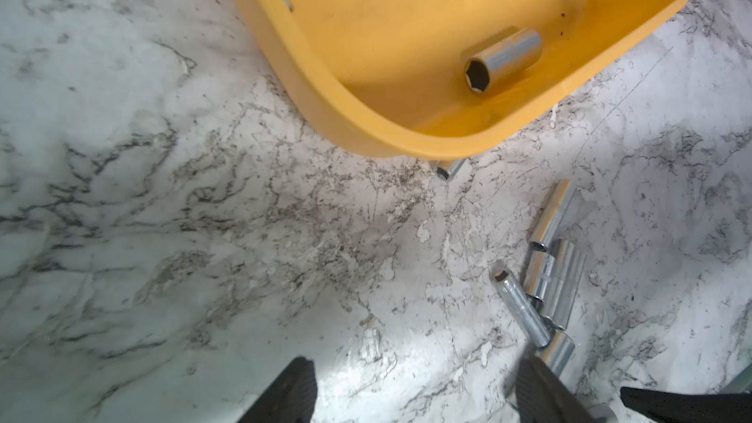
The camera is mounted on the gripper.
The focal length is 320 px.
longest dimension the thin socket at pixel [507, 58]
(A) 47 millimetres (B) 153 millimetres (C) 85 millimetres

A

How far does the slim socket at pixel [510, 289] lie from the point of view of this shot?
(A) 316 millimetres (B) 169 millimetres

B

What depth does the camera see the thin socket at pixel [507, 58] at?
(A) 85 millimetres (B) 164 millimetres

B

